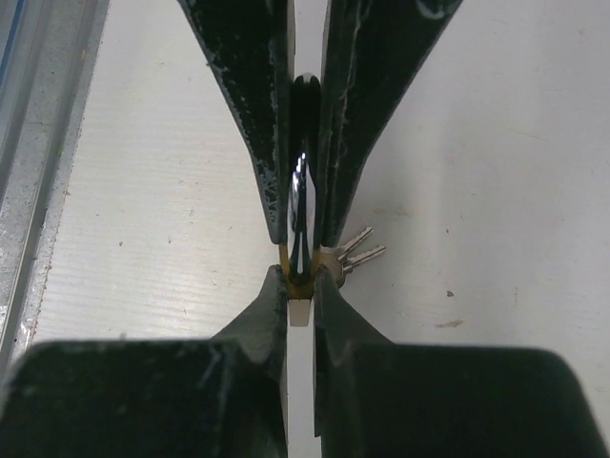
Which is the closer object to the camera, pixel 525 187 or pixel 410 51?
pixel 410 51

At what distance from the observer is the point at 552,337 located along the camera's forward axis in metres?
0.20

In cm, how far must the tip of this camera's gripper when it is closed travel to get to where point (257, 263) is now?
6.8

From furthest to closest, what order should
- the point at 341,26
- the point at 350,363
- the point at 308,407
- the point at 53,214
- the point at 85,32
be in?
the point at 85,32, the point at 53,214, the point at 308,407, the point at 341,26, the point at 350,363

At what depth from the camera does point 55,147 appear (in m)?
0.23

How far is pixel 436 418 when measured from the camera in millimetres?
31

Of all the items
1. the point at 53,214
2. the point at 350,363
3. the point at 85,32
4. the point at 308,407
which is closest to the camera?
the point at 350,363

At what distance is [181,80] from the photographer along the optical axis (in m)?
0.23

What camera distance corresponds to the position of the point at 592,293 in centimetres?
20.3

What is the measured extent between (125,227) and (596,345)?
10.72 inches

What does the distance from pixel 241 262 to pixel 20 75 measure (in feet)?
0.64

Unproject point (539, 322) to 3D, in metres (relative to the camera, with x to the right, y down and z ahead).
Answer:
(0.128, 0.050, 0.202)

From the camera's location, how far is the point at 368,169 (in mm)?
219

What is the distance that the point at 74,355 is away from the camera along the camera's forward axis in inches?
1.33

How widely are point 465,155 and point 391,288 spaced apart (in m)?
0.09

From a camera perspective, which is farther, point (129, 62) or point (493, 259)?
point (129, 62)

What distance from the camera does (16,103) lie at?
23.8 centimetres

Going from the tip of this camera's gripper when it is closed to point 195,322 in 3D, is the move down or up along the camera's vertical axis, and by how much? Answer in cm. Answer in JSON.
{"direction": "down", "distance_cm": 3.3}

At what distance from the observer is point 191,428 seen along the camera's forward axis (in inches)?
1.18

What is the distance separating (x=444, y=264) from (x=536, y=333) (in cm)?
6.1

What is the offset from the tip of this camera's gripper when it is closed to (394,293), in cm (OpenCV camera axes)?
(5.0, 1.7, 5.7)

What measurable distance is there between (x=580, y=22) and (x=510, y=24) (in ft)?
0.14

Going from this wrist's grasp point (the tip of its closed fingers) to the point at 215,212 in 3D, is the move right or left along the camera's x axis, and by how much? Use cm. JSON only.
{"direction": "left", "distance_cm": 5.2}

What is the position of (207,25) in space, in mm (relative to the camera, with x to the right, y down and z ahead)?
(-16, -34, 61)

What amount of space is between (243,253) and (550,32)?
9.24 inches

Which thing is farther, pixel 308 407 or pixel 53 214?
pixel 53 214

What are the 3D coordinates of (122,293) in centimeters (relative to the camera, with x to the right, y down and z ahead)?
(-10.6, 3.5, 21.2)
